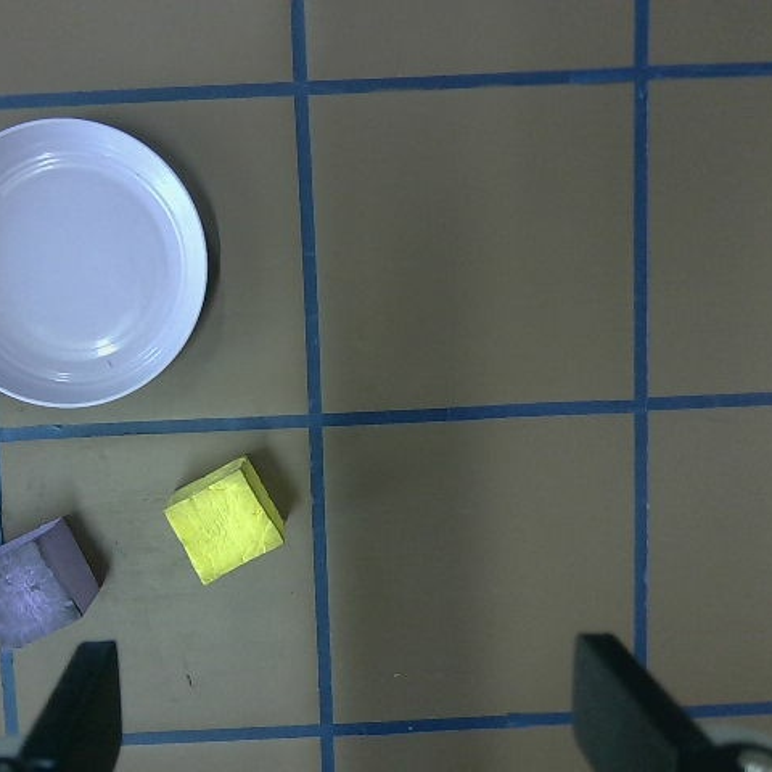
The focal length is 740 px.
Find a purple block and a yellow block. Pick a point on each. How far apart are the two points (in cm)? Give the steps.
Purple block: pixel (32, 581), depth ≈ 49.8 cm
Yellow block: pixel (225, 518), depth ≈ 49.5 cm
Difference in the image plane ≈ 13.6 cm
Depth difference = 49.8 − 49.5 = 0.3 cm
Straight-line distance = √(difference in the image plane² + depth difference²) = √(13.6² + 0.3²) = 13.6 cm
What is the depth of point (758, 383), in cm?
54.6
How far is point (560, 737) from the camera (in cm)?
56.6
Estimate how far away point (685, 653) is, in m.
0.56
